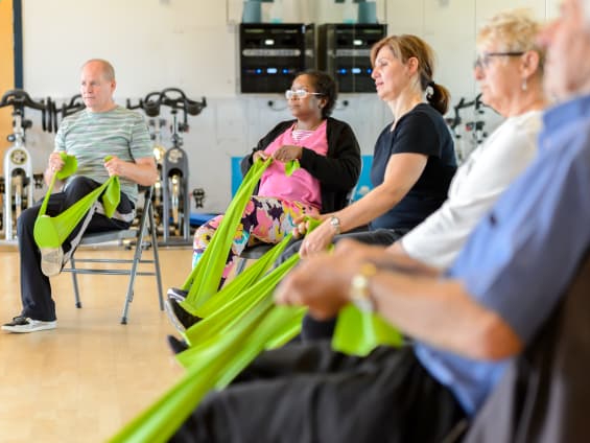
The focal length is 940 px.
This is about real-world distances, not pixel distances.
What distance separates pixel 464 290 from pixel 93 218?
3500mm

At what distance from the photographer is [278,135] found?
14.2 ft

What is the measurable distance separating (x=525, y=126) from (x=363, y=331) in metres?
0.67

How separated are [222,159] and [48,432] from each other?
6.65 meters

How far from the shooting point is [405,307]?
3.94 feet

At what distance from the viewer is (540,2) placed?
4164 millimetres

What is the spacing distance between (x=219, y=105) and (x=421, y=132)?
658 cm

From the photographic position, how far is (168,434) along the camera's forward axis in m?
1.43

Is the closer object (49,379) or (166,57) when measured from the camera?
(49,379)

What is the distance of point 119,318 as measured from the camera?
15.6 ft

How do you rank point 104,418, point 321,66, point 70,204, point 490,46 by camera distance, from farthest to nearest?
point 321,66 > point 70,204 > point 104,418 > point 490,46

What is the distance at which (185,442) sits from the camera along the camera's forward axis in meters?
1.46

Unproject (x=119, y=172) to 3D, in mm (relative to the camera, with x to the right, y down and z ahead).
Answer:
(-829, -230, 4462)

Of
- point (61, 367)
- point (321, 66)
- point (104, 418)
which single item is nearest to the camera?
point (104, 418)

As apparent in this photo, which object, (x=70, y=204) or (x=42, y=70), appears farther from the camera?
(x=42, y=70)

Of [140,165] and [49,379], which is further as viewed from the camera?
[140,165]

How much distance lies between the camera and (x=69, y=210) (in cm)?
432

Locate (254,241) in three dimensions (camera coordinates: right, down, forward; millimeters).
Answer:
(-168, 84, 3888)

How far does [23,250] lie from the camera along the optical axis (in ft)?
14.5

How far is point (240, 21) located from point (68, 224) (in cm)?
547

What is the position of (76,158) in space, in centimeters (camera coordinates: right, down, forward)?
(-108, -31, 467)

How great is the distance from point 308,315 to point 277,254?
106cm

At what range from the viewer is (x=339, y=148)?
4.04m
